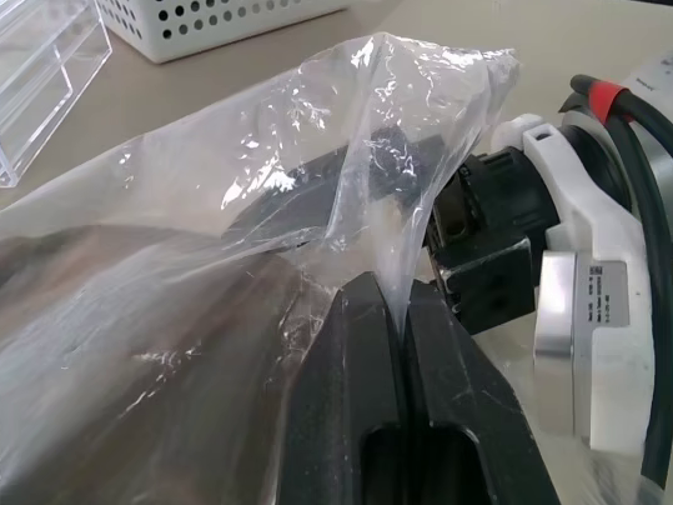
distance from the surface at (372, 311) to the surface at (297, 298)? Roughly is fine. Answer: 0.05 meters
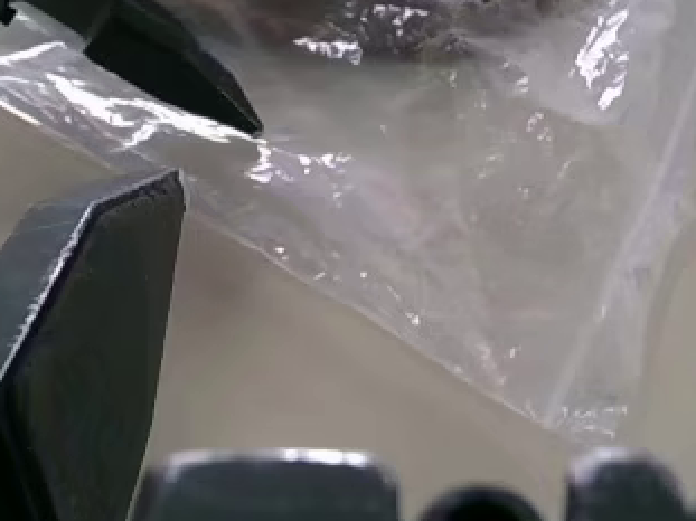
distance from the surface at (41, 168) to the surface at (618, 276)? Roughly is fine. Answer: 0.15 meters
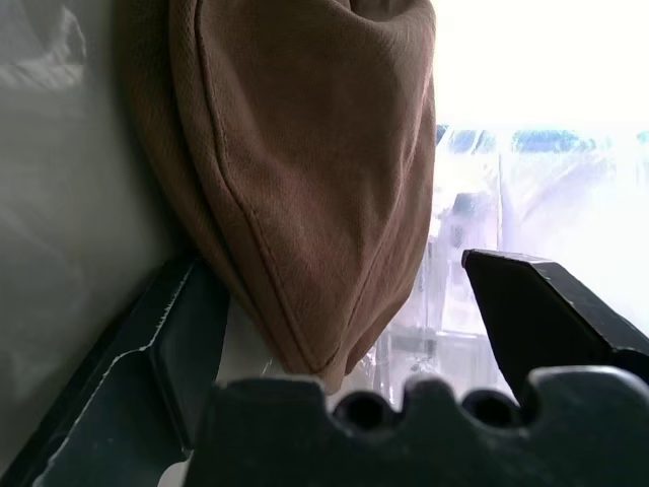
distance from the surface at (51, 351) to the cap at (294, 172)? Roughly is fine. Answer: 0.06 meters
